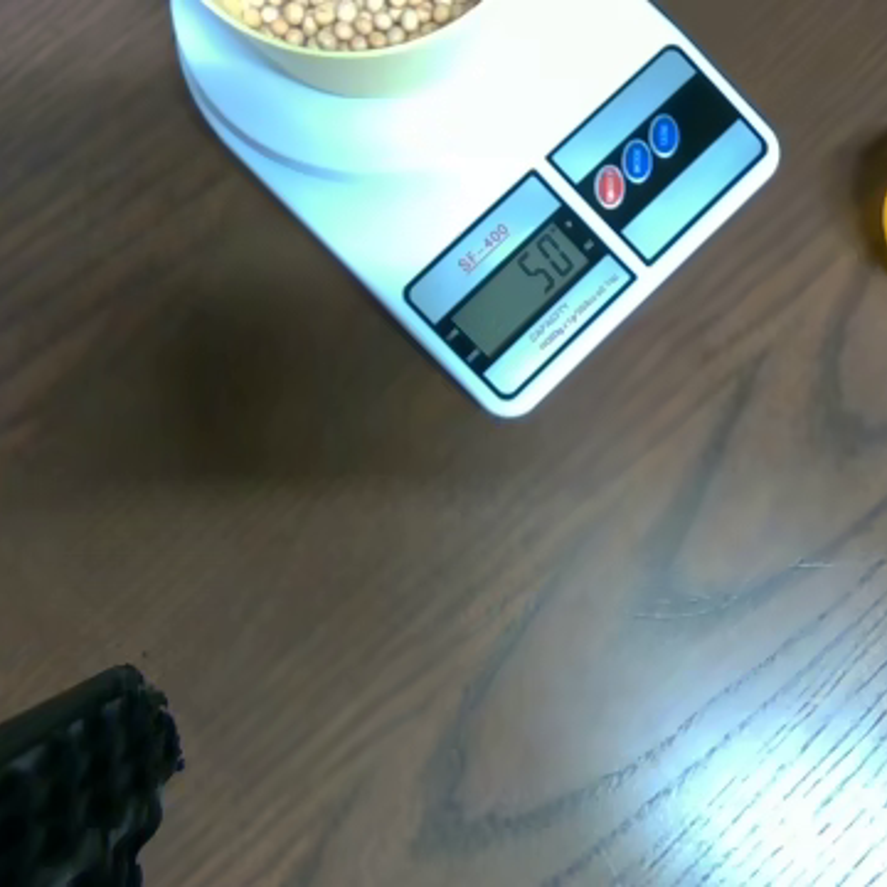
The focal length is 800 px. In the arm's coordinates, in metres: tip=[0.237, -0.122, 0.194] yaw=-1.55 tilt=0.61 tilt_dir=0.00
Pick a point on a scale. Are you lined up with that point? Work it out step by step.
Scale: pixel (516, 193)
Spot straight below the gripper: (534, 619)
Gap right in the image: about -0.009 m
Gap up in the image: about 0.154 m
Image right, in the arm's axes = (cos(yaw), sin(yaw)) = (cos(-1.55), sin(-1.55)) = (0.021, -1.000)
Image up, in the arm's axes = (-sin(yaw), cos(yaw)) = (1.000, 0.021)
Move = gap right * image right + gap up * image up = -0.009 * (0.021, -1.000) + 0.154 * (1.000, 0.021) = (0.154, 0.012) m
Target = tip + move = (0.237, -0.122) + (0.154, 0.012) = (0.391, -0.110) m
Length of the move = sqrt(0.154^2 + 0.012^2) = 0.154 m
Lined up (within 0.02 m)? 0.154 >= 0.02, so no
